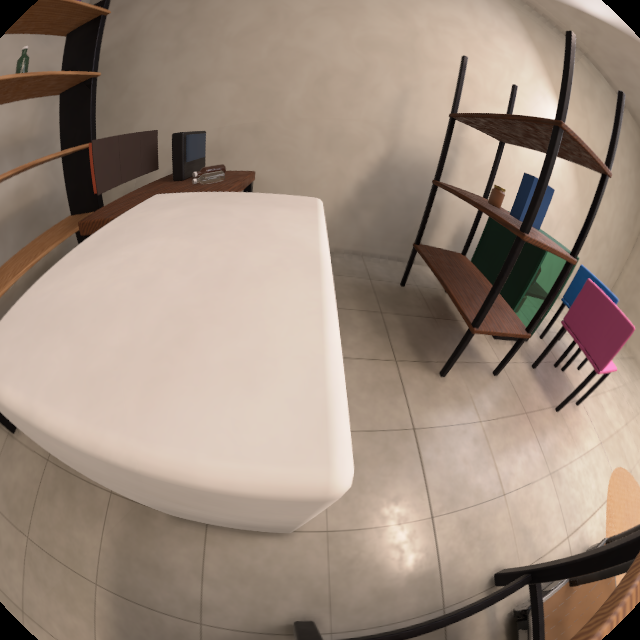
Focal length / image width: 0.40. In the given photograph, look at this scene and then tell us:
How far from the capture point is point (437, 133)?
1539 millimetres

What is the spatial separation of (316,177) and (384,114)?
76.1cm

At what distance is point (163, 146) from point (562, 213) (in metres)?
4.128

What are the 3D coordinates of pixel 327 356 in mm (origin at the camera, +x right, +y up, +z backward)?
(6, -28, -194)

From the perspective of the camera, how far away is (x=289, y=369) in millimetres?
178

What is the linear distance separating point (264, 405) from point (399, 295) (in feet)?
6.093

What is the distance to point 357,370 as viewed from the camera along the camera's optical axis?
50.41 inches

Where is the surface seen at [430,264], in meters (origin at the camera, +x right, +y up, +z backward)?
(0.707, 0.355, -1.516)

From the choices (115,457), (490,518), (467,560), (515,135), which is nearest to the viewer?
(115,457)

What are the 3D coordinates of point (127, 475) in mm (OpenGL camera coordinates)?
(-143, -116, -128)

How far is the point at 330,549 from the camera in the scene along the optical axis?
2.076ft

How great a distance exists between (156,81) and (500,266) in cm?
312.2

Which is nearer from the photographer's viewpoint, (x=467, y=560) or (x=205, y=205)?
(x=205, y=205)

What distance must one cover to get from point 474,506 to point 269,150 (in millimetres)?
2525

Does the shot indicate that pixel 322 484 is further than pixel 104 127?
No

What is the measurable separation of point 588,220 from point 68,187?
3.124 meters

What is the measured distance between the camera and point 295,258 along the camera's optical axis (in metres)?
0.304

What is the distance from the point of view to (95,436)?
0.109 m

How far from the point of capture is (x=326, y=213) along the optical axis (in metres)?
2.038

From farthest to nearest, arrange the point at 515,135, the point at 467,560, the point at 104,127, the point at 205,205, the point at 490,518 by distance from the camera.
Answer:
1. the point at 104,127
2. the point at 515,135
3. the point at 490,518
4. the point at 467,560
5. the point at 205,205

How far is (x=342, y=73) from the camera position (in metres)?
1.258

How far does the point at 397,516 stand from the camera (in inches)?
29.13

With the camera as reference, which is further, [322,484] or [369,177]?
[369,177]
